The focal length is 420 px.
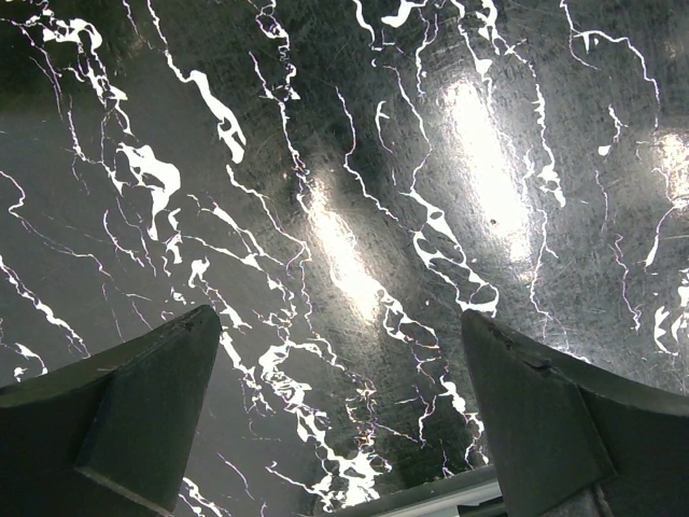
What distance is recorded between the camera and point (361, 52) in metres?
0.217

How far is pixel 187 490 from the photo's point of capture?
338 mm

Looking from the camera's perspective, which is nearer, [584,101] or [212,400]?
[584,101]

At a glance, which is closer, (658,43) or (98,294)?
(658,43)

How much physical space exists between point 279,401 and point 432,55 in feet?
0.796

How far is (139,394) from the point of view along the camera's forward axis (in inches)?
3.62

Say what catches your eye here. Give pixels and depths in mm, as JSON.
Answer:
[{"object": "marbled bench", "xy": [355, 162], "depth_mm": 238}]

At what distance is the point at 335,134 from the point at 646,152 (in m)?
0.172

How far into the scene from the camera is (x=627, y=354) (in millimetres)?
276

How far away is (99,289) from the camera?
0.274 meters

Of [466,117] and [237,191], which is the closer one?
[466,117]

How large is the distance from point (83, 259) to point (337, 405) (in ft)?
0.644

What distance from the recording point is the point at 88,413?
0.074 m

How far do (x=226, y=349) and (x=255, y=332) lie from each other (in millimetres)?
26

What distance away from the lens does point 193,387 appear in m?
0.125

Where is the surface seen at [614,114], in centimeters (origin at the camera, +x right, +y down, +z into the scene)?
(14.4, -7.9, 22.3)

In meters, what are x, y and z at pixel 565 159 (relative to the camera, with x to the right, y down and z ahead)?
(0.123, -0.057, 0.233)

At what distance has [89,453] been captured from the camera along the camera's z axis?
74 millimetres
